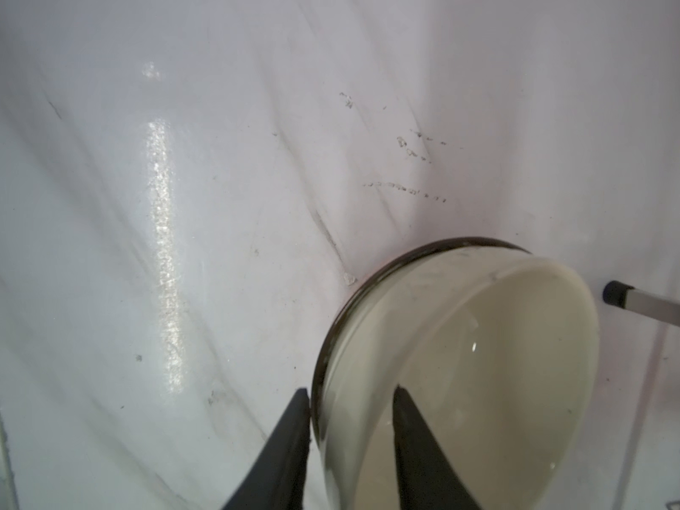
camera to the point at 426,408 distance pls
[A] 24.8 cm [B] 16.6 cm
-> B
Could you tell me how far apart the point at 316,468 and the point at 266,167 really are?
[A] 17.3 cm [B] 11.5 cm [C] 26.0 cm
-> A
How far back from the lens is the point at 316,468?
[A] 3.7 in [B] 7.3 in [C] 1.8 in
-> B
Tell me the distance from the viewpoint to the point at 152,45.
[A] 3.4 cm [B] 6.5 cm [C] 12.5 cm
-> C
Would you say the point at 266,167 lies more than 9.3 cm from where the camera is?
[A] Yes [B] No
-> A
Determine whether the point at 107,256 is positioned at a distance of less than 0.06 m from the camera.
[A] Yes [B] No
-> B
